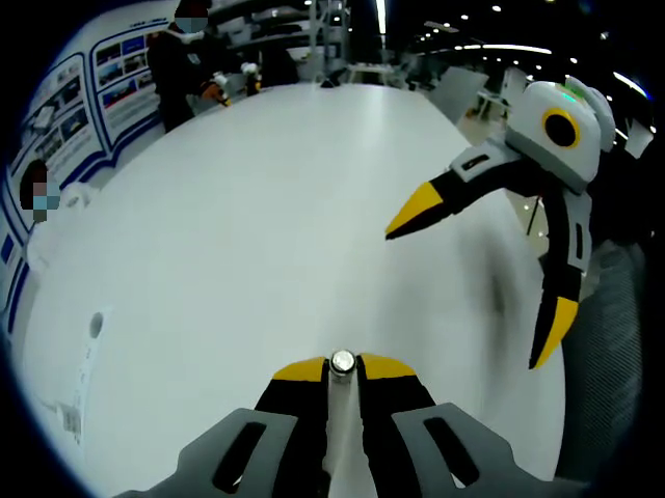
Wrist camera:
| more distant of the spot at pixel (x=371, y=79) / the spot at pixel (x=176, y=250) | The spot at pixel (x=371, y=79). |
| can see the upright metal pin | Yes. |
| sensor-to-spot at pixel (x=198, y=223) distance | 26.0 centimeters. |
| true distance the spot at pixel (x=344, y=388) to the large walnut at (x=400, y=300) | Not found. |
